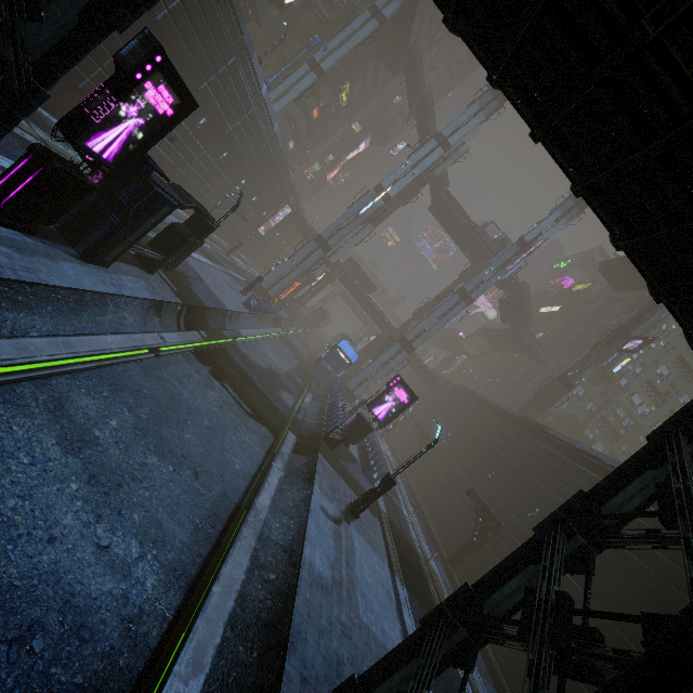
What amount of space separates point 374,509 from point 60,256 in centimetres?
1784

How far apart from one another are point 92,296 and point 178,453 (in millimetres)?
5510

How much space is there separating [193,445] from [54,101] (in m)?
22.9

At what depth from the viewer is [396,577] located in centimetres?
1491

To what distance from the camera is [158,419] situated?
10.7 metres

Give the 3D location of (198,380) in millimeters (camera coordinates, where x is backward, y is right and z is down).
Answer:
(-14914, -6362, 1468)

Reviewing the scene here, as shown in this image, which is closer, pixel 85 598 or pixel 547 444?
pixel 85 598

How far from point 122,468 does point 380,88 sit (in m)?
83.9

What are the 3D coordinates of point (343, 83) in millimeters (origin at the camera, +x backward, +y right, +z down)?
(-56562, -442, -42864)

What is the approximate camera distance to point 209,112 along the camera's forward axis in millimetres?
28734

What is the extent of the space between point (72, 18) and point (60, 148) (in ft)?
50.3

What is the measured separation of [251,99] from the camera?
31.3m

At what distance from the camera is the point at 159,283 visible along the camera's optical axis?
15898mm

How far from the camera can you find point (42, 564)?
221 inches

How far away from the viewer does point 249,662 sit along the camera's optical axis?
6.91 meters

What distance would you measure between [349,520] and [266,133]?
38.7m

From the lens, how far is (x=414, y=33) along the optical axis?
196 ft

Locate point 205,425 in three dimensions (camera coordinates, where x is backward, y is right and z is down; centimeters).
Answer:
(-1280, -522, 290)

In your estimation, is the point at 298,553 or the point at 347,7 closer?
the point at 298,553

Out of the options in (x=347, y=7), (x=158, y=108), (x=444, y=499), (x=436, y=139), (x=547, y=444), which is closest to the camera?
(x=158, y=108)

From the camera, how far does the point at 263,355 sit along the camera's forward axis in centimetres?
2762

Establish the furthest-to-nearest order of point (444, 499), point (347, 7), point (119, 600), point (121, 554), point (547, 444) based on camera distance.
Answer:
point (347, 7) → point (444, 499) → point (547, 444) → point (121, 554) → point (119, 600)

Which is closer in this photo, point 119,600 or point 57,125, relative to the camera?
point 119,600
